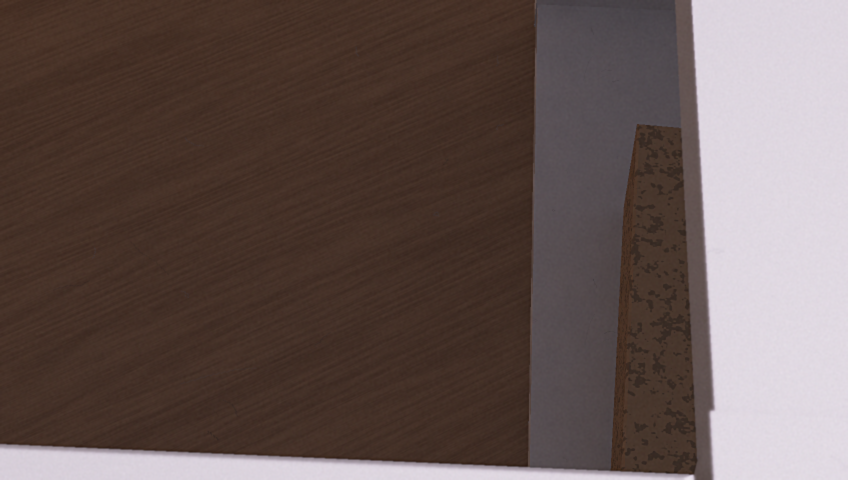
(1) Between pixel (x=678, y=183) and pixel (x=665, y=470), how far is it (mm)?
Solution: 98 mm
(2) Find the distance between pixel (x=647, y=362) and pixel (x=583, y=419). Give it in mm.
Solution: 45 mm
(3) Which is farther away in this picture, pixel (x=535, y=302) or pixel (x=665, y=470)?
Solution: Pixel (x=535, y=302)
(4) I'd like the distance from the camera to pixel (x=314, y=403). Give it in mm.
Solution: 549 mm
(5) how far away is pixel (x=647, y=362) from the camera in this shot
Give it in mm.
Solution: 495 mm
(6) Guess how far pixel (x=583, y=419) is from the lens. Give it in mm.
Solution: 533 mm
